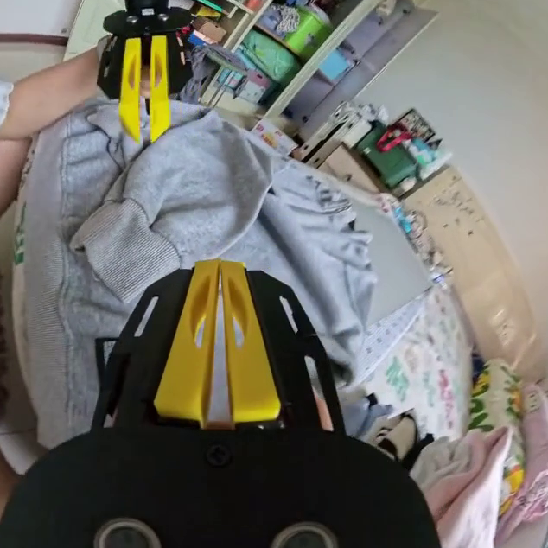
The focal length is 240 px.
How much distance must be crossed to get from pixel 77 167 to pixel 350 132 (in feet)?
7.27

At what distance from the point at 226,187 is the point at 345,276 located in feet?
1.01

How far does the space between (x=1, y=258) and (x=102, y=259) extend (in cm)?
68.3

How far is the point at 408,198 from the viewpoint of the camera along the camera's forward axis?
204.9cm

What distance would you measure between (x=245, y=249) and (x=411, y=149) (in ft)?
6.99

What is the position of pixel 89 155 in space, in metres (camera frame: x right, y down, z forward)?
(-0.228, -0.155, 0.228)

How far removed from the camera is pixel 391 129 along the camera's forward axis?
5.980 feet

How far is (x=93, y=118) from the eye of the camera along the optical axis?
24.3 centimetres

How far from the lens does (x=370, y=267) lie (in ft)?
2.11

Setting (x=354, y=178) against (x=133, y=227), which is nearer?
(x=133, y=227)

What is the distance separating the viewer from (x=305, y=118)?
264.8 centimetres

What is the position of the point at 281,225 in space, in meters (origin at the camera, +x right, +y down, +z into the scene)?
(0.012, -0.074, 0.373)

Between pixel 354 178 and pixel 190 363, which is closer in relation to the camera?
pixel 190 363

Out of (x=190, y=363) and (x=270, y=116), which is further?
(x=270, y=116)

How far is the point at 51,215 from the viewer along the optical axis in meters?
0.19

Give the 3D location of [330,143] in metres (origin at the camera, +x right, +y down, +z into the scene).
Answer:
(0.550, -1.149, 2.009)

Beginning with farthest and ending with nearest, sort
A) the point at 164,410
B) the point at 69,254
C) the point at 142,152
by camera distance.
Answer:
the point at 142,152
the point at 69,254
the point at 164,410

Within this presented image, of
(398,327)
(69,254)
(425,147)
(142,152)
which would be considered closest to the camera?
(69,254)

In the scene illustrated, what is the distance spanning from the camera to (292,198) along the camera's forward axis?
0.56 m

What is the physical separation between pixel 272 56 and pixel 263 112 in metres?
0.64

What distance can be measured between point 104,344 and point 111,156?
23.9 centimetres

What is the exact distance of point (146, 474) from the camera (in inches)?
1.44

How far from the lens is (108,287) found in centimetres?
18.4
